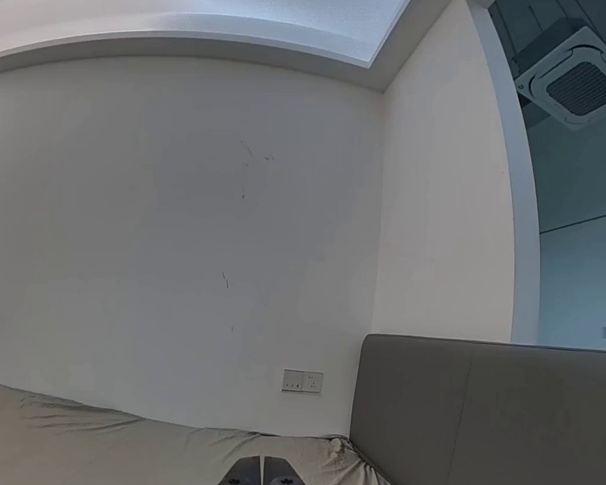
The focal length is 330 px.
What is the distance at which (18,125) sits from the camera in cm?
132.7

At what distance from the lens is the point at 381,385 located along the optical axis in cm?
110.7

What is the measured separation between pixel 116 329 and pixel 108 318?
6.2cm

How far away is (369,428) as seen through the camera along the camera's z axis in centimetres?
110.1

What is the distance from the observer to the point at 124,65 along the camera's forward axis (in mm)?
1538

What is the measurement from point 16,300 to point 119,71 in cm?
133.1

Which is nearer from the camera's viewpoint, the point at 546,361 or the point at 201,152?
the point at 546,361

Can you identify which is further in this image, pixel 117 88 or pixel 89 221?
pixel 117 88

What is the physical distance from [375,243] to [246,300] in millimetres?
666

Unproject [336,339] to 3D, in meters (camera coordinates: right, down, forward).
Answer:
(0.154, 0.426, 1.410)

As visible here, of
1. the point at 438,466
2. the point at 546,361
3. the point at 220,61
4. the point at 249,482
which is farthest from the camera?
the point at 220,61

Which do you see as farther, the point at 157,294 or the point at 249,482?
the point at 157,294

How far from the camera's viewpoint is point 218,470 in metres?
0.813

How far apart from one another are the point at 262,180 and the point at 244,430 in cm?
113.6

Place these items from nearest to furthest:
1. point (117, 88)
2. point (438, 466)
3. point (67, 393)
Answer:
point (438, 466)
point (67, 393)
point (117, 88)

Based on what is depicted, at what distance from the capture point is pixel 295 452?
1064mm

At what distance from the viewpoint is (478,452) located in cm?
55.4

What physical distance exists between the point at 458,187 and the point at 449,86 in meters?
0.441

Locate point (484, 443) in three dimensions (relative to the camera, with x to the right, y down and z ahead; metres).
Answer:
(0.412, 0.404, 0.551)

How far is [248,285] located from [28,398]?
113.0 centimetres

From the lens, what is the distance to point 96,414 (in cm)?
101.6

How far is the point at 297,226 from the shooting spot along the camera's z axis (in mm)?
1497

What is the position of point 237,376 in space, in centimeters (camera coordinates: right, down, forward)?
(-27.6, 55.9, 128.0)
